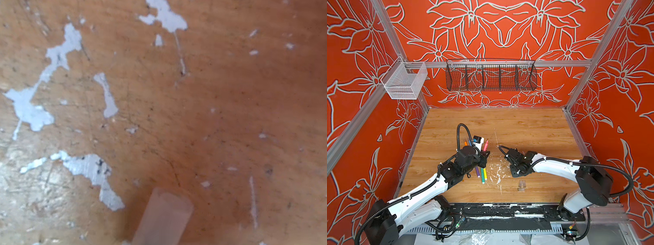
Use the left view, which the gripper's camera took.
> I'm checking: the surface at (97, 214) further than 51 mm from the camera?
Yep
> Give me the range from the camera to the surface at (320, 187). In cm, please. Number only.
11.6
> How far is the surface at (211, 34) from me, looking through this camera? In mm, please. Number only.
98
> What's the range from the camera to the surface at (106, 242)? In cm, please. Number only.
11.4
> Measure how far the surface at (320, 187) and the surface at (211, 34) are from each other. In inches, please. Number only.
2.7
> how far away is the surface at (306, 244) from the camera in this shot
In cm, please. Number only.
12.2
